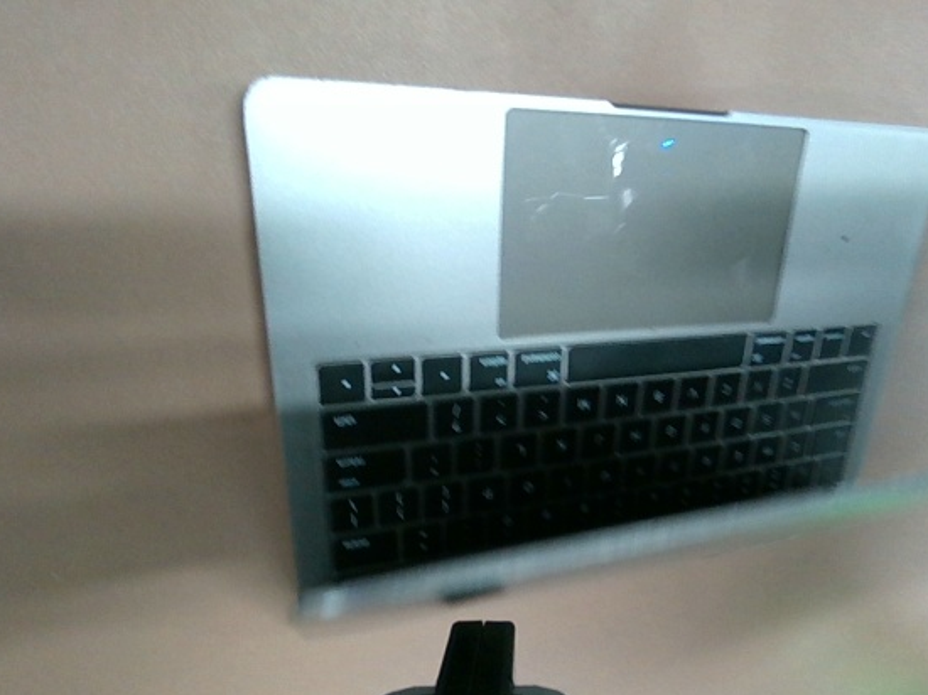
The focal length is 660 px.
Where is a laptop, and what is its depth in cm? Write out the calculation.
Position in the image: (566, 321)
Opposite edges: (563, 558), (596, 100)
Size in the image = √((596 - 563)² + (558 - 100)²) = 459 px
Real size ≈ 20.1 cm
Depth = focal length × real size / size in the image = 660 × 20.1 / 459 = 28.9 cm
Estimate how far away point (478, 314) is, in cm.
25.4
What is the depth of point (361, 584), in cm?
28.1
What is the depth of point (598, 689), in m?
0.367
